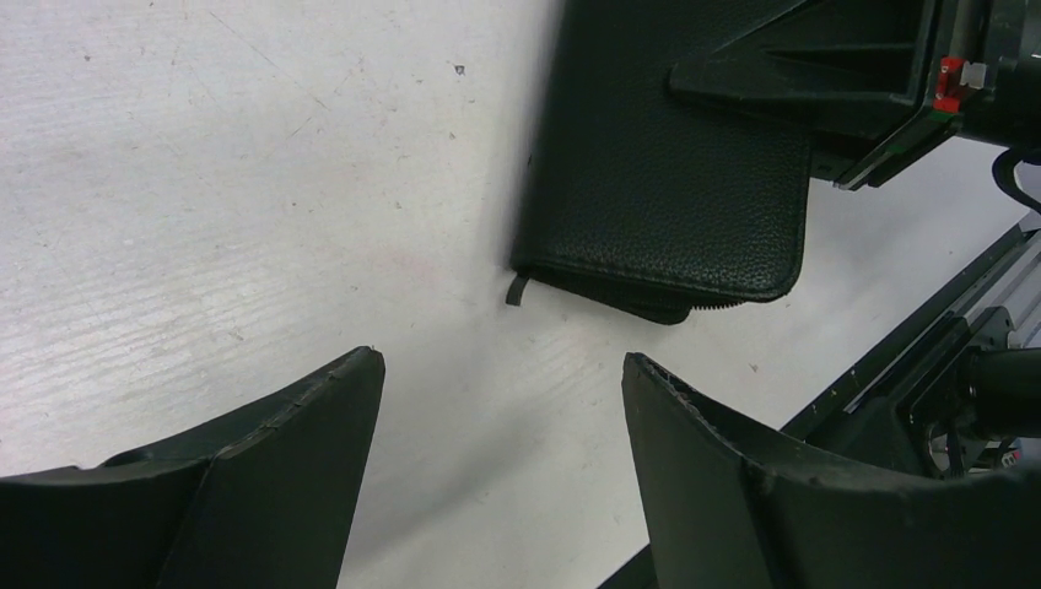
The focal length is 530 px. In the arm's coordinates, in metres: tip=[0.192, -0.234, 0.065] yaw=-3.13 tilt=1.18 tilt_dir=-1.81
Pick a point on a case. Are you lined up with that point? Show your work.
Case: at (669, 184)
Where the gripper would land if it went straight down: (428, 375)
Error right in the image ≈ 0.074 m
Error up in the image ≈ 0.072 m
Image right, in the arm's axes = (cos(yaw), sin(yaw)) = (cos(-3.13), sin(-3.13)) = (-1.000, -0.012)
Image up, in the arm's axes = (-sin(yaw), cos(yaw)) = (0.012, -1.000)
Move = error right * image right + error up * image up = 0.074 * (-1.000, -0.012) + 0.072 * (0.012, -1.000) = (-0.073, -0.073) m
New position = tip + move = (0.192, -0.234) + (-0.073, -0.073) = (0.119, -0.307) m
Length of the move = sqrt((-0.073)^2 + (-0.073)^2) = 0.103 m
Lined up (within 0.02 m)? 0.103 >= 0.02, so no
